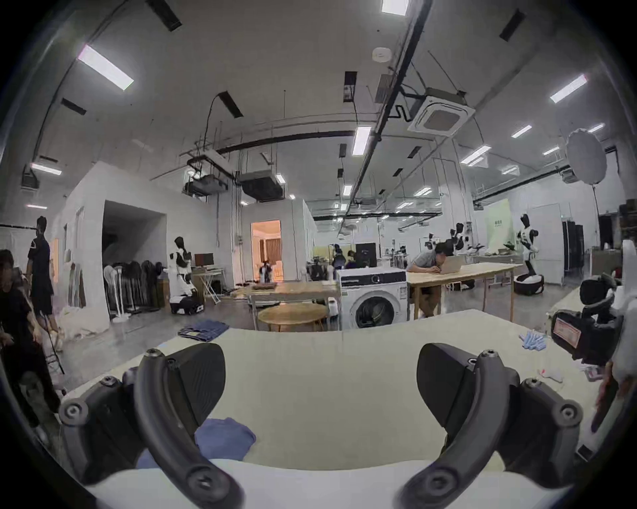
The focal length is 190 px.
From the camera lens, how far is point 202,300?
3.36 meters

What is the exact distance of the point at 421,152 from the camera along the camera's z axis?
649.9cm

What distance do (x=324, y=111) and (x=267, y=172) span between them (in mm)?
2508

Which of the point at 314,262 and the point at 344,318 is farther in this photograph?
the point at 314,262

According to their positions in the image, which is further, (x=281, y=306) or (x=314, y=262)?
(x=314, y=262)

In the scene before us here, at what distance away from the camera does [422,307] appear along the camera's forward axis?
2.03 metres

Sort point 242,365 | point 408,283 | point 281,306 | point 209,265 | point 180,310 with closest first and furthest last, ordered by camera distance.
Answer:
point 242,365 < point 408,283 < point 281,306 < point 180,310 < point 209,265

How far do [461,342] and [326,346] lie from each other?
2.200 ft

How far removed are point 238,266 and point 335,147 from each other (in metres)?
5.72

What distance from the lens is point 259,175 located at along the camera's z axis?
16.380ft

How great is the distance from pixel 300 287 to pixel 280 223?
5130mm

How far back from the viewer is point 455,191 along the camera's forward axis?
5.43 m

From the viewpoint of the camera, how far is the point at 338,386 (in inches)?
21.22

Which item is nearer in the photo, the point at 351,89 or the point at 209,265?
the point at 351,89

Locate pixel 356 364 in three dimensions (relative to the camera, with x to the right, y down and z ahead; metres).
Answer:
(0.153, 0.447, 0.680)

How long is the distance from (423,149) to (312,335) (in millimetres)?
8325

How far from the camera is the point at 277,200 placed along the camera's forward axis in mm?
6569

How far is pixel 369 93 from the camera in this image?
3.81 m

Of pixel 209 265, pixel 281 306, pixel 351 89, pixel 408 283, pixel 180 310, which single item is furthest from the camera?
pixel 209 265

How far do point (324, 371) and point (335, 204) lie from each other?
8681mm

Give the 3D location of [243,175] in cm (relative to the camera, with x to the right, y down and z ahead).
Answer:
(-222.1, -236.2, 499.4)

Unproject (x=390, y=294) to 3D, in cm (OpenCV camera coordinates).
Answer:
(61.1, 33.8, 150.8)

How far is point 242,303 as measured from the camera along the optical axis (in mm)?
4336
